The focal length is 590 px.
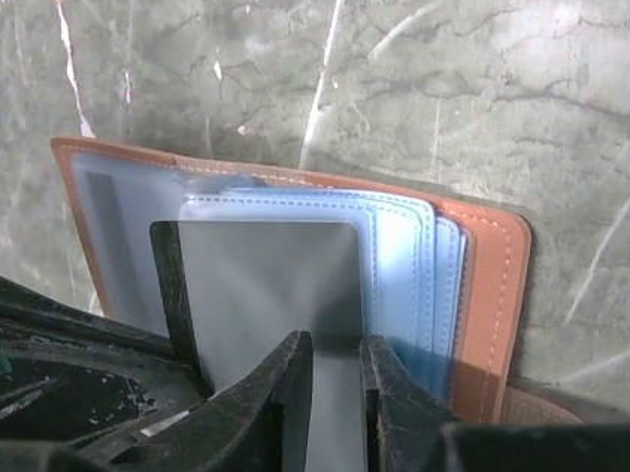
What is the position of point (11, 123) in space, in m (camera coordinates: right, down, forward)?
(-0.135, -0.050, 0.275)

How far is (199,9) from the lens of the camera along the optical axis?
0.167 meters

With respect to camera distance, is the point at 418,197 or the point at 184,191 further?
the point at 184,191

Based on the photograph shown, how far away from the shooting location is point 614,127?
10.1 cm

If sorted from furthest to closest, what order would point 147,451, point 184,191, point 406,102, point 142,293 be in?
point 142,293
point 184,191
point 406,102
point 147,451

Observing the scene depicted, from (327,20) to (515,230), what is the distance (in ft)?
0.213

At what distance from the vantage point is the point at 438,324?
0.442ft

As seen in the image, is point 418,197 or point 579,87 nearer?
point 579,87

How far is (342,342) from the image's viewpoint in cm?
15.2

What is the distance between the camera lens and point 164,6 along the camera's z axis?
17.7 centimetres

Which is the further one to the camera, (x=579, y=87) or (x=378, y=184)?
(x=378, y=184)

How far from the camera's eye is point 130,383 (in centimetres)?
16.0

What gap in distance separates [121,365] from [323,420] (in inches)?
2.23

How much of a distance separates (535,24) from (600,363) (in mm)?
67

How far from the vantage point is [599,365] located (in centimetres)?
11.4

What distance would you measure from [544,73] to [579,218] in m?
0.028

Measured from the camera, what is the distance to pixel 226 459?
0.230 ft

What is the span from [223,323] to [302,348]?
0.037 m

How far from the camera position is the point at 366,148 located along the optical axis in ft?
0.461

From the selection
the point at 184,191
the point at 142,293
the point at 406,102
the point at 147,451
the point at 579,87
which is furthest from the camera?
the point at 142,293

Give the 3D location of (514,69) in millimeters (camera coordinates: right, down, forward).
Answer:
(38, -32, 111)

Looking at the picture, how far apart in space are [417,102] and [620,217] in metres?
0.048

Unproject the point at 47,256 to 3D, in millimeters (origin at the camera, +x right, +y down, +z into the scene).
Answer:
(-130, 10, 295)
